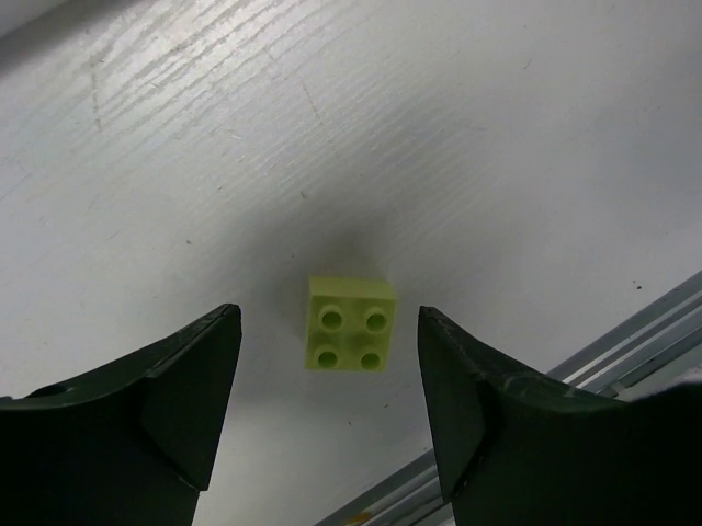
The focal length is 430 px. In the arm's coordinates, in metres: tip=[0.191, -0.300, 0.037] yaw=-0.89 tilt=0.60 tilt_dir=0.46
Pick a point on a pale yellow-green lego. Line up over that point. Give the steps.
Pale yellow-green lego: at (349, 311)
Where the gripper would land: (326, 311)
Error right in the image ≈ 0.009 m
Error up in the image ≈ -0.001 m
Image right, in the arm's axes = (cos(yaw), sin(yaw)) = (cos(-0.89), sin(-0.89)) = (0.629, -0.777)
Image up, in the arm's axes = (-sin(yaw), cos(yaw)) = (0.777, 0.629)
Move = error right × image right + error up × image up = 0.009 × (0.629, -0.777) + (-0.001) × (0.777, 0.629) = (0.005, -0.008) m
Target = tip + move = (0.191, -0.300) + (0.005, -0.008) = (0.196, -0.308) m
Distance to move = √(0.005² + (-0.008)²) = 0.009 m
Already lined up (within 0.02 m)? 0.009 < 0.02, so yes
